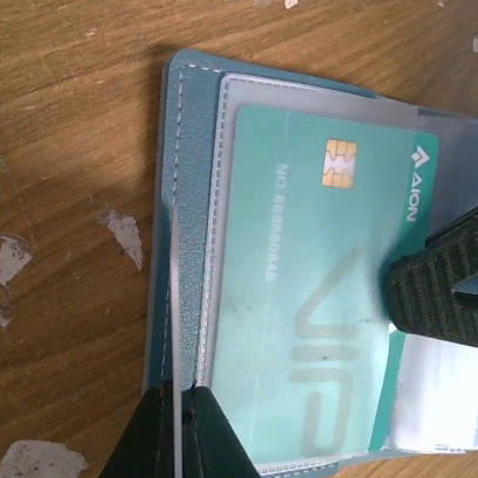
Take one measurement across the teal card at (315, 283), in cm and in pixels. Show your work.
Physical span ≈ 8.7 cm
Edge pixels: (290, 463), (339, 119)
Span in the image = √((339 − 290)² + (463 − 119)²) = 347 px
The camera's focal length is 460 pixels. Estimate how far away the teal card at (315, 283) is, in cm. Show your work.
Depth = focal length × physical span ÷ span in the image = 460 × 8.7 ÷ 347 = 11.5 cm
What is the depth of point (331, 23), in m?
0.119
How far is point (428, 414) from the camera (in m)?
0.131
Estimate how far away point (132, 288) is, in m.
0.103
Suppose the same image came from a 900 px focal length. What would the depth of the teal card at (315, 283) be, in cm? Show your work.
Depth = focal length × physical span ÷ span in the image = 900 × 8.7 ÷ 347 = 22.6 cm
